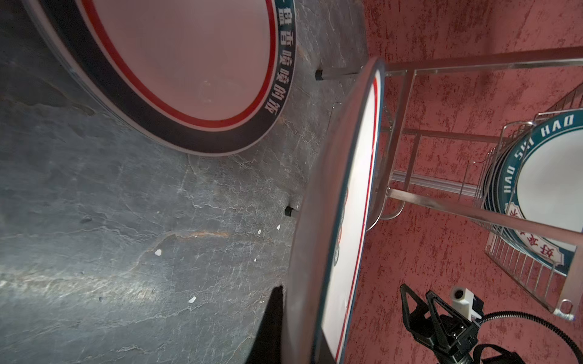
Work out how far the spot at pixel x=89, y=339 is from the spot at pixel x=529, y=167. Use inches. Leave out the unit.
18.7

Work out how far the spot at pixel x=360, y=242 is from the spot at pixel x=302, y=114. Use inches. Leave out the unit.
9.2

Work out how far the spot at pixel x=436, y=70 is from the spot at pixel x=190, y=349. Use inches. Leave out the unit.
17.7

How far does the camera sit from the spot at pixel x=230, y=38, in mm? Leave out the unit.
177

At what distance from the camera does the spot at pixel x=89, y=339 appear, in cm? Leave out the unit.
16.5

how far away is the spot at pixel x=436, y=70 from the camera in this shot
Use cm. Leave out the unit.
26.1

